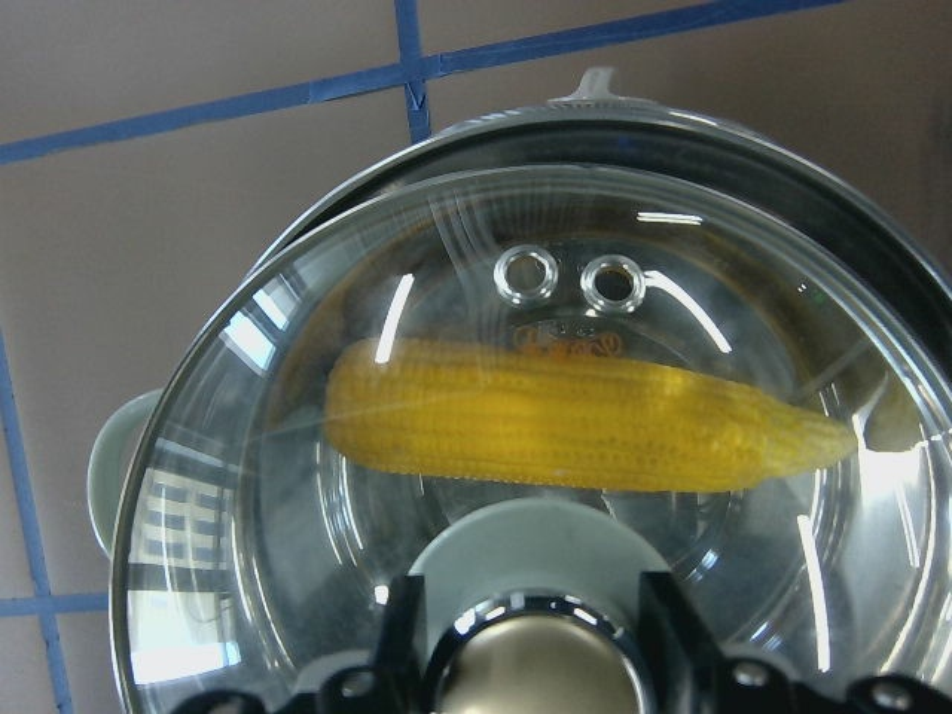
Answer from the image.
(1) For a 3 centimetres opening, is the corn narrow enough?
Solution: no
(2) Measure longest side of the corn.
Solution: About 17.3 centimetres, I think.
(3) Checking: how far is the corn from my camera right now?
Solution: Maybe 22.8 centimetres.
